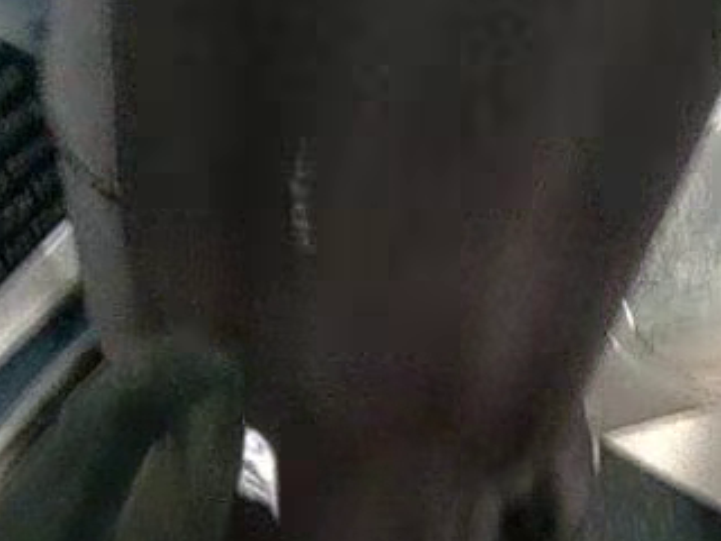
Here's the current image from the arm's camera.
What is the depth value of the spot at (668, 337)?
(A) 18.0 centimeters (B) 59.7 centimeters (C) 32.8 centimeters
(C) 32.8 centimeters
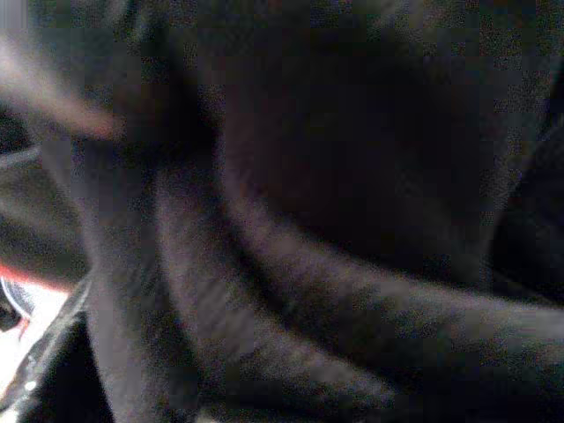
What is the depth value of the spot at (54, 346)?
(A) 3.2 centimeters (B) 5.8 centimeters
(B) 5.8 centimeters
